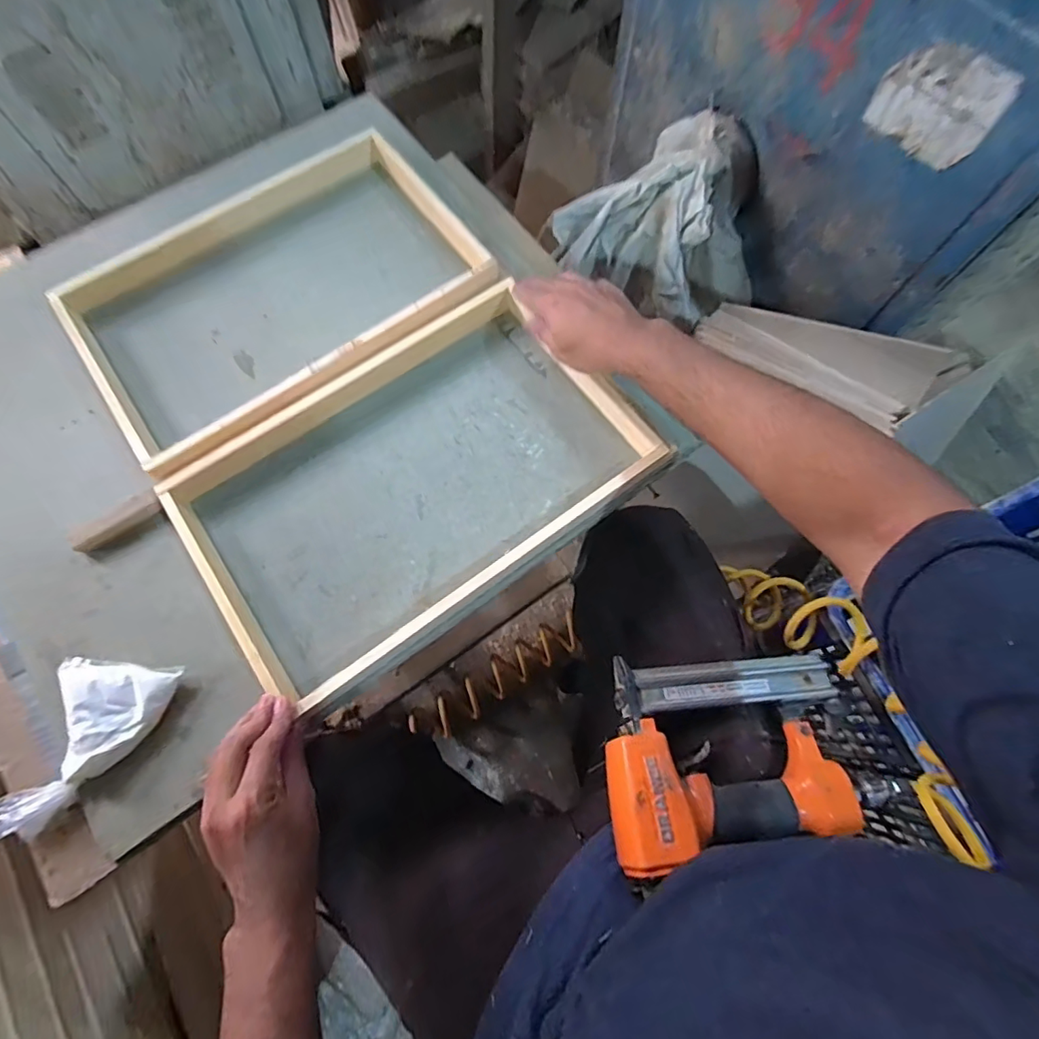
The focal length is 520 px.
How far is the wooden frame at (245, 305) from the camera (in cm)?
54.4
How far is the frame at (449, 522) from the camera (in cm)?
47.4
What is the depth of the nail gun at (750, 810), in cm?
43.5
